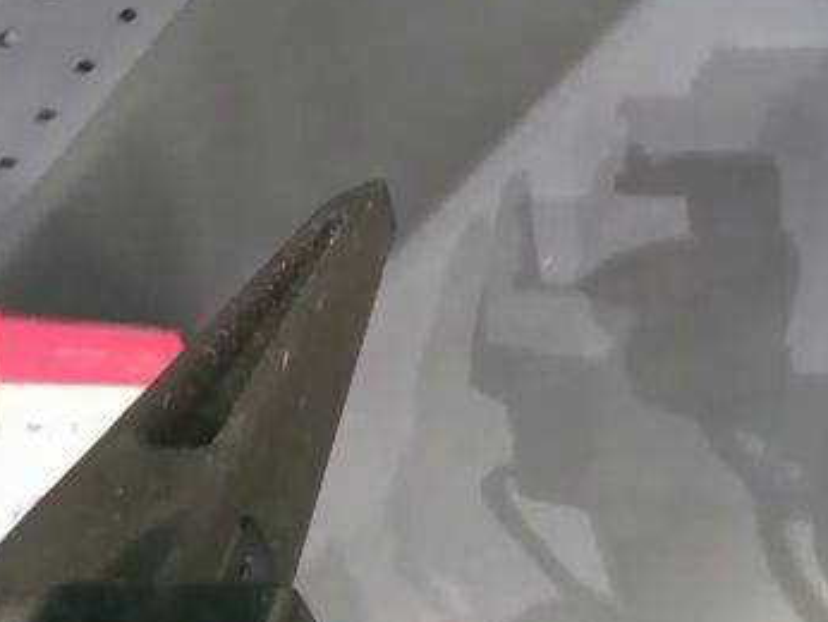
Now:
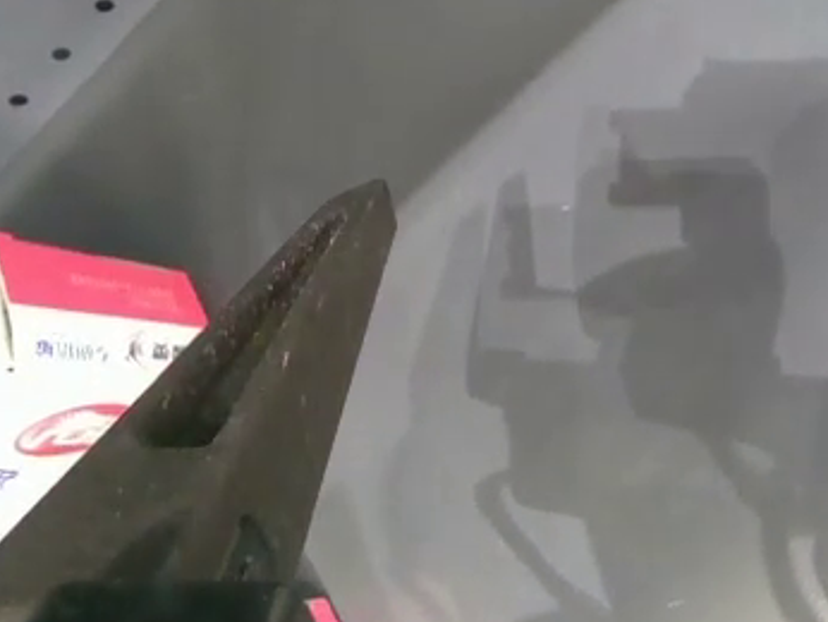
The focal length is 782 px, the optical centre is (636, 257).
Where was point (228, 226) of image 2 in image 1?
[215, 284]
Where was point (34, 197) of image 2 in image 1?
[27, 256]
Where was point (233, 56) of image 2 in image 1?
[214, 113]
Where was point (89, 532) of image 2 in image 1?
on the gripper
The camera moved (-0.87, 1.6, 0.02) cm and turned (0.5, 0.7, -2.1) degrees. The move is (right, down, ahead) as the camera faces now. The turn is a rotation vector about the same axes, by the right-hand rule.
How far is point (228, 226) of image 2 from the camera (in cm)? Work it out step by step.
In image 1: (215, 284)
Lens distortion: small
Without the rotation = (215, 284) rotated by (-0.5, -0.7, 2.1) degrees = (202, 275)
Disparity in y = 275 - 226 = 49 px
Pixels from centre = 275 - 257 = 18 px
Depth = (focal length * move down - pixels from centre * move ahead) / disparity = (782 * 1.6 - 18 * 0.02) / 49 = (1251.2 - 0.36) / 49 = 1250.84 / 49 = 25.5 cm
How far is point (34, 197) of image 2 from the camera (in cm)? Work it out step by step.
In image 1: (27, 256)
Lens distortion: too large to triangulate
Depth ~ 28.8 cm
